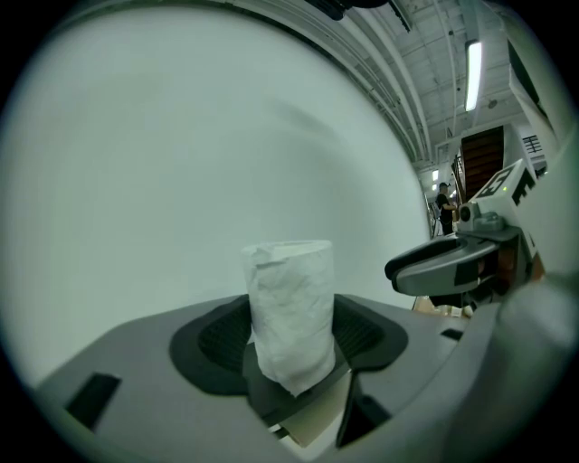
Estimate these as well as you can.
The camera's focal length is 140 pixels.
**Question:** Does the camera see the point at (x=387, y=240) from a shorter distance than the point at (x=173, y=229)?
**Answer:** No.

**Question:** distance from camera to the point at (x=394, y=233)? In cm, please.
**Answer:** 44.2 cm.

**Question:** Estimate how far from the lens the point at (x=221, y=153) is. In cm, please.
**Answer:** 13.7 cm.

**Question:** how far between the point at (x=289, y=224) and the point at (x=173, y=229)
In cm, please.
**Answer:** 13.0 cm.

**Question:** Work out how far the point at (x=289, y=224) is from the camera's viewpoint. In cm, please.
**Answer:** 17.7 cm.

